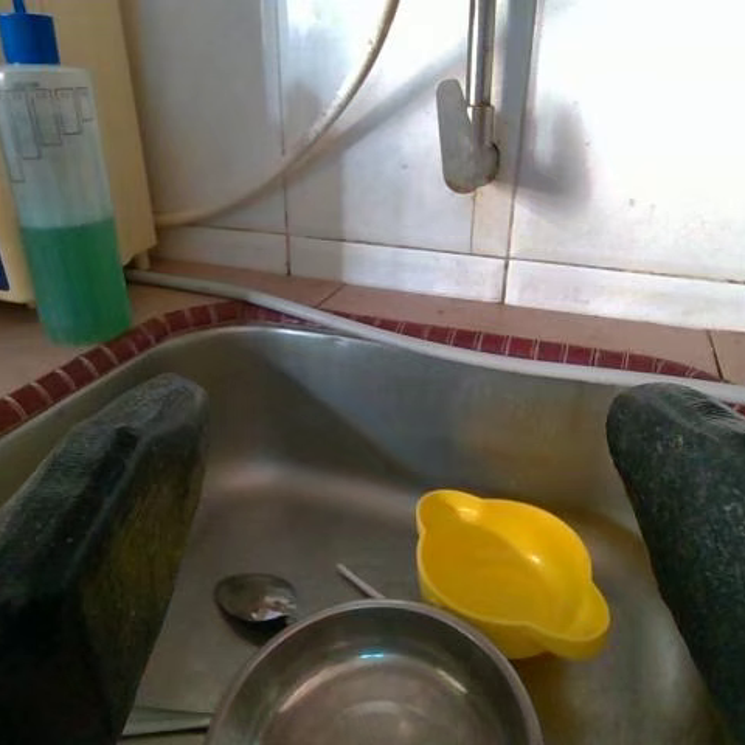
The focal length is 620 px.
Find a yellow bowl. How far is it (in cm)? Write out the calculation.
Position in the image: (505, 592)
Edges: (418, 574), (593, 574)
Apparent size = 593 - 418 = 175 px
True size ≈ 10.3 cm
Distance = focal length * true size / apparent size = 620 * 10.3 / 175 = 36.5 cm
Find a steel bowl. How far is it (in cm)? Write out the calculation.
Position in the image: (376, 675)
Edges: (239, 670), (514, 670)
Apparent size = 514 - 239 = 275 px
True size ≈ 14.3 cm
Distance = focal length * true size / apparent size = 620 * 14.3 / 275 = 32.2 cm
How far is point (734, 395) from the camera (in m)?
0.34
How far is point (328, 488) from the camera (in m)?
0.49
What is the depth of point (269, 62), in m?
0.48
